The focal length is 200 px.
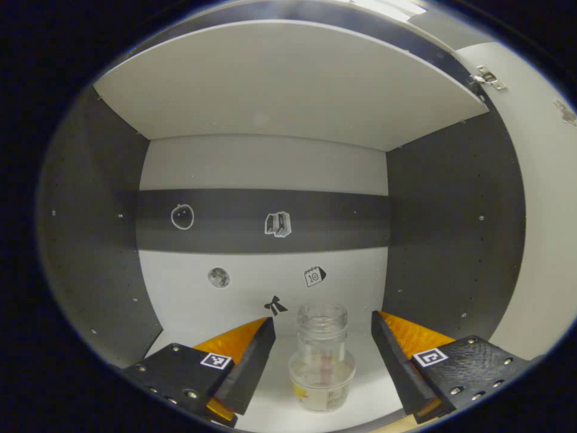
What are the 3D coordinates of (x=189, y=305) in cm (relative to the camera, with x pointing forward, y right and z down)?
(29.6, -19.7, 18.8)

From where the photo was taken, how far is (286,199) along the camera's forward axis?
0.323 m

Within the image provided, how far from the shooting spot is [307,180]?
330mm

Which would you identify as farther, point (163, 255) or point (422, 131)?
point (163, 255)

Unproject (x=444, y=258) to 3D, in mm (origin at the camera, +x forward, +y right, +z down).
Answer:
(217, 236, 73)

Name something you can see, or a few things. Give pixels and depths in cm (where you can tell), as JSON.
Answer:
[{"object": "bottle", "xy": [321, 358], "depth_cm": 11.5}, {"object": "apple", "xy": [183, 216], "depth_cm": 29.6}, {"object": "bow", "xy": [274, 305], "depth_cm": 31.9}, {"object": "white cabinet floor", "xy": [375, 394]}, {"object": "white shelf", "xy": [285, 84], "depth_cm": 18.1}, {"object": "calendar", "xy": [314, 276], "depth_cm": 33.0}]

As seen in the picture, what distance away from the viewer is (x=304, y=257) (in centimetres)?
32.7

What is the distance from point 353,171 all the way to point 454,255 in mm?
251

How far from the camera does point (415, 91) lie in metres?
0.151

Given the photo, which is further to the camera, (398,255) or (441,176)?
(398,255)

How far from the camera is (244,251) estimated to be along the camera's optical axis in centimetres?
31.2

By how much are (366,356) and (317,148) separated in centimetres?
45.0

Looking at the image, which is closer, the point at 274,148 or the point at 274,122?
the point at 274,122

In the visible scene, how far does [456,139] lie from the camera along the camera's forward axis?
183 mm

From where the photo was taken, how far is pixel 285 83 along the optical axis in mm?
179

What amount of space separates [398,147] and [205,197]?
1.270 feet

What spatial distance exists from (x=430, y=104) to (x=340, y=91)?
129 millimetres

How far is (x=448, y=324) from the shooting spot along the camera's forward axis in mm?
174
